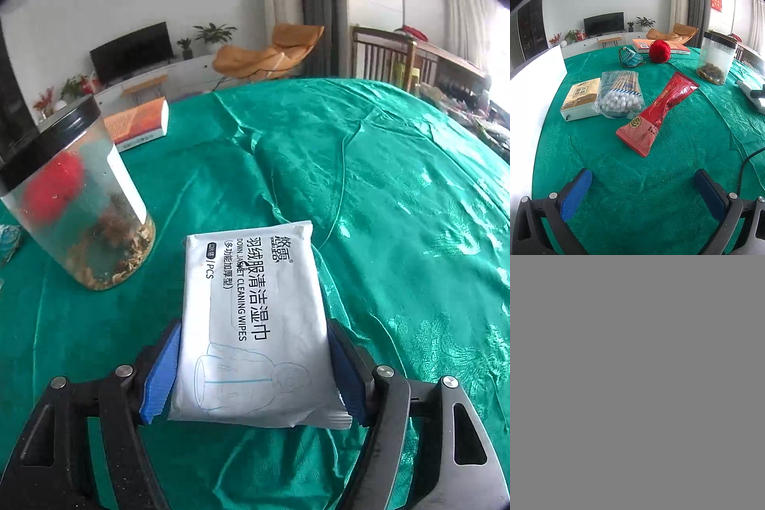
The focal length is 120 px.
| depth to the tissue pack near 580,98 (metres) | 0.154 |
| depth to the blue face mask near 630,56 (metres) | 0.262 |
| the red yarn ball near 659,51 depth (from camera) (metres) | 0.262 |
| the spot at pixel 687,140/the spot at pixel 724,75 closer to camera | spot at pixel 687,140 |
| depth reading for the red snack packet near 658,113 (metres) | 0.128 |
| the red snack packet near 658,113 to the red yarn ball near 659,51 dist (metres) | 0.228 |
